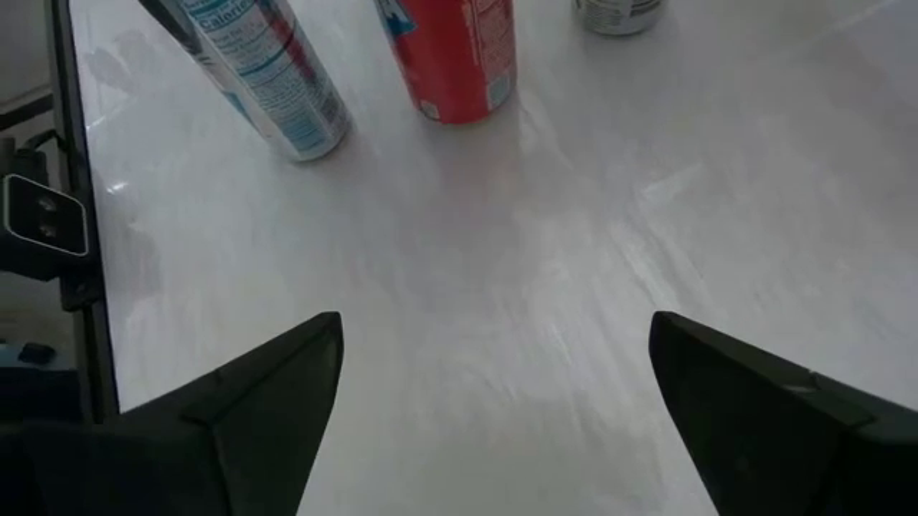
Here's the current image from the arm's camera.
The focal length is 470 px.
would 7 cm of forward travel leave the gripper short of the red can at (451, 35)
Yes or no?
Yes
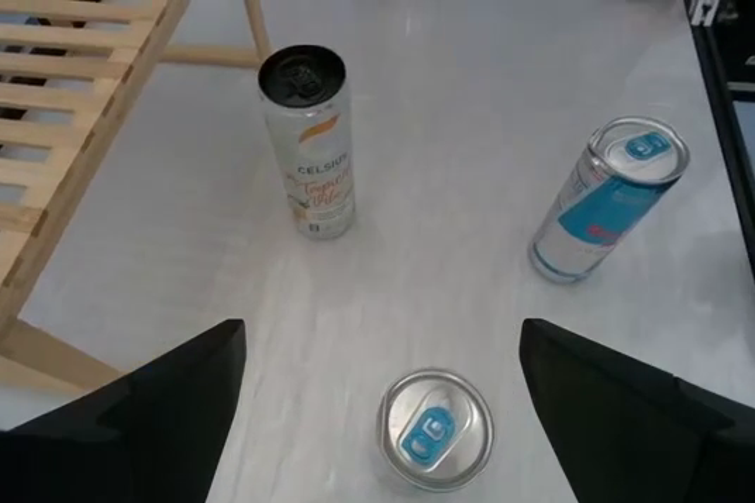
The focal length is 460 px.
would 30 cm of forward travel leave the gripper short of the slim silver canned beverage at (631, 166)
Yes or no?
No
